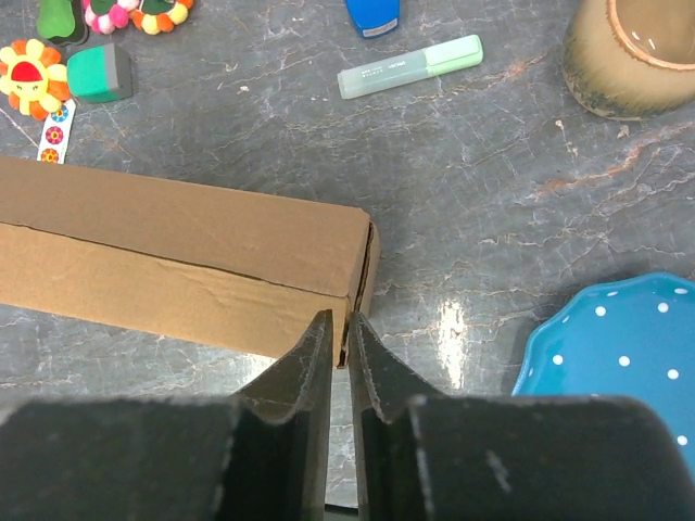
<question>Is the x-value of the blue eraser larger than that of the tan cup in the image?</question>
<answer>no</answer>
<question>Which way would a fan aimed from the blue eraser at the tan cup push the air, left or right as seen by the camera?</question>
<answer>right</answer>
